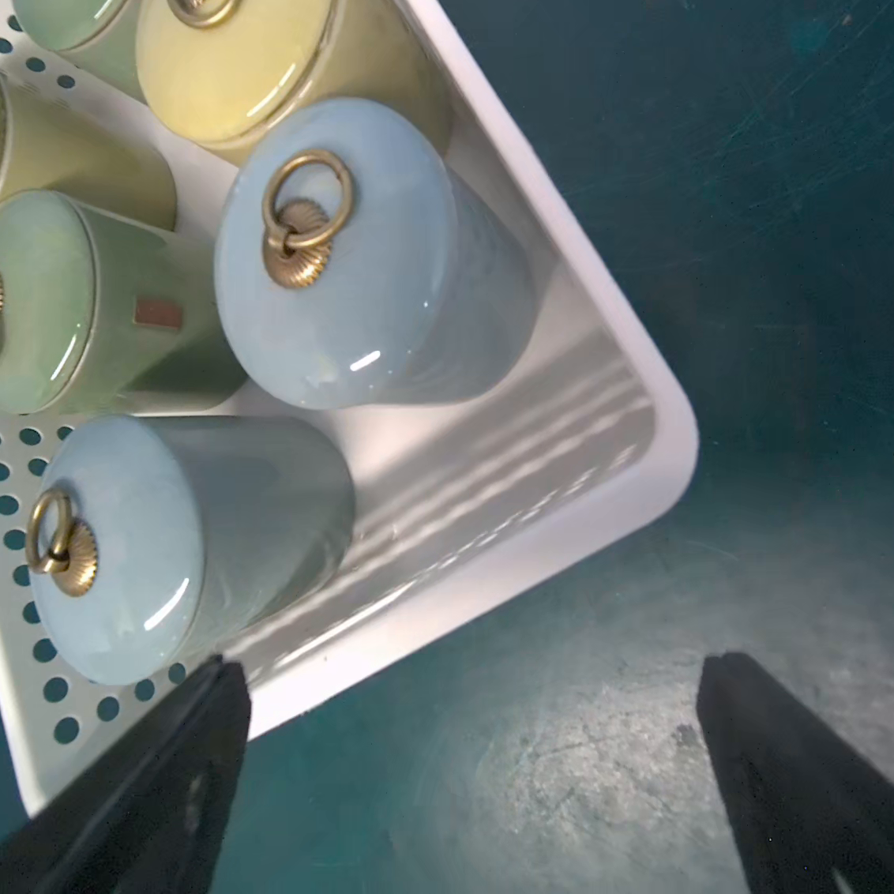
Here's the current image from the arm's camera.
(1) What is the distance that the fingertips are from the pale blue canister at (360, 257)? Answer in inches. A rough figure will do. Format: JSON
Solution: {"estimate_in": 4}
